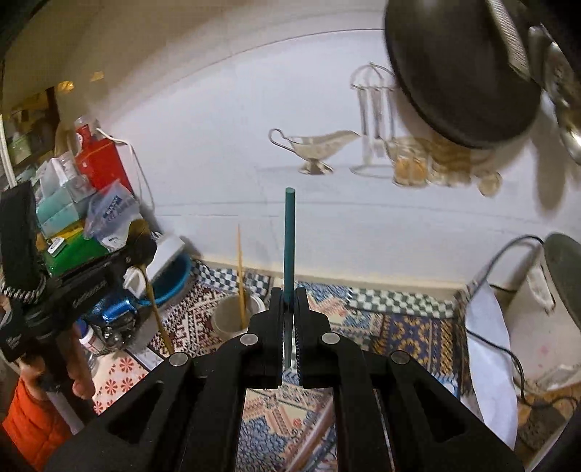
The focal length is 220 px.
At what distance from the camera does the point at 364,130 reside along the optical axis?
0.871 feet

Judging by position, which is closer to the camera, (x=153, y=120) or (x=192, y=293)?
(x=153, y=120)

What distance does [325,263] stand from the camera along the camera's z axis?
0.441 meters

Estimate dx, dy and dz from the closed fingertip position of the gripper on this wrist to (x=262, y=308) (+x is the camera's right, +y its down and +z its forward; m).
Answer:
(-0.036, 0.074, 0.218)

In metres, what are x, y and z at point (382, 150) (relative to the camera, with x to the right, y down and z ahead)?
(0.137, -0.124, 0.273)

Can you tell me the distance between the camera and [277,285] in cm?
48.6

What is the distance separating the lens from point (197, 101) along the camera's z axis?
1.022ft

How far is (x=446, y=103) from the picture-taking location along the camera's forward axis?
15.4cm

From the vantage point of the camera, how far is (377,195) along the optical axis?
12.49 inches

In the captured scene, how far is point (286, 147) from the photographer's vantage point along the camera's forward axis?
0.322 meters

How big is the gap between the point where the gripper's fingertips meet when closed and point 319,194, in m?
0.256

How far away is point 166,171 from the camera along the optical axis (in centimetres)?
43.7

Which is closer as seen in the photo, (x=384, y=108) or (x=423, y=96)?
(x=423, y=96)

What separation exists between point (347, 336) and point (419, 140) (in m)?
0.342

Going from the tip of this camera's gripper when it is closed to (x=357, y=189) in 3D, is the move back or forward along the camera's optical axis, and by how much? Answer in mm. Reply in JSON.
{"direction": "forward", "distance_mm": 195}

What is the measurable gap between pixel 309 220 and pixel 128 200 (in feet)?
1.417

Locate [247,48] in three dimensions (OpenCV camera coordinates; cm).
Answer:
(-5.3, -27.7, 23.3)

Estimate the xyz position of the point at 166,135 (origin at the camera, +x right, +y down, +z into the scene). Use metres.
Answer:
(-0.240, -0.212, 0.377)

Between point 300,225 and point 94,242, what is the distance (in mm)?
471

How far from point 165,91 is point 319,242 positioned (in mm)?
422

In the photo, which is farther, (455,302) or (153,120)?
(153,120)

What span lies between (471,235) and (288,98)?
14.48 inches

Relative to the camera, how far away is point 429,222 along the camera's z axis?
12.06 inches

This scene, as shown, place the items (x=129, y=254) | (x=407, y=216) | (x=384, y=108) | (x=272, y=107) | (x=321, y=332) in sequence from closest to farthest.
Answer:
(x=321, y=332) < (x=129, y=254) < (x=384, y=108) < (x=272, y=107) < (x=407, y=216)

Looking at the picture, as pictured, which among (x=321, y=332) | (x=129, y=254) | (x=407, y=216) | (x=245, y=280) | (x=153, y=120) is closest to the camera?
(x=321, y=332)

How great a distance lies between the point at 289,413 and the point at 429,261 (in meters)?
0.354

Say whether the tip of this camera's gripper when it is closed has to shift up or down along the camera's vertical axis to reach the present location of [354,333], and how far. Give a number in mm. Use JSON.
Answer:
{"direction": "down", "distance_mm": 134}
